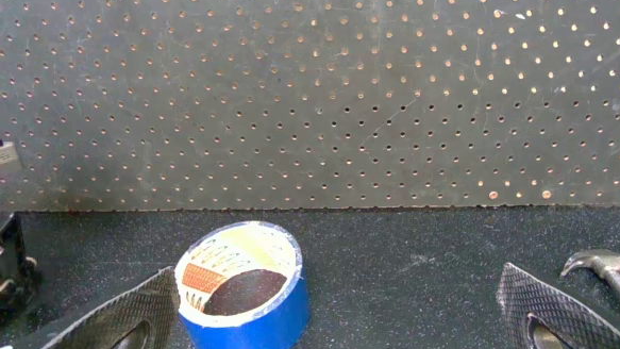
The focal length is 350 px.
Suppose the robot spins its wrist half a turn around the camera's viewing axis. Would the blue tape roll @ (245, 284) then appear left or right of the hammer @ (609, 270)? right
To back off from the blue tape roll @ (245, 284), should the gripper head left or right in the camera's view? right
